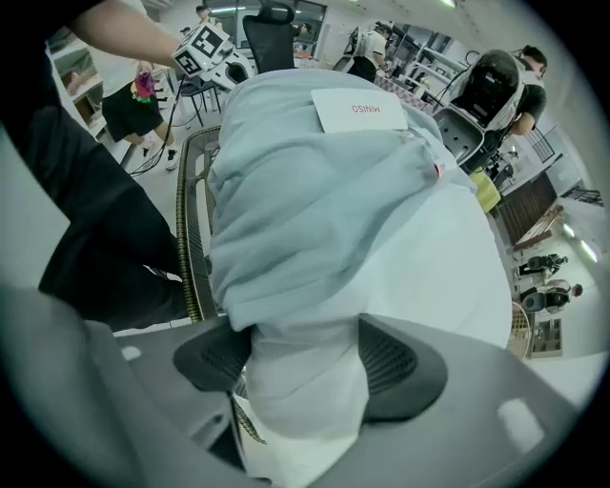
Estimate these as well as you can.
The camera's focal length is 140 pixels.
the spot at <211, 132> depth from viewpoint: 0.26 metres
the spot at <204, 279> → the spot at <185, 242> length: 0.06 metres
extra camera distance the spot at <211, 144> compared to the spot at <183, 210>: 0.05 metres
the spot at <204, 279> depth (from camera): 0.19 metres
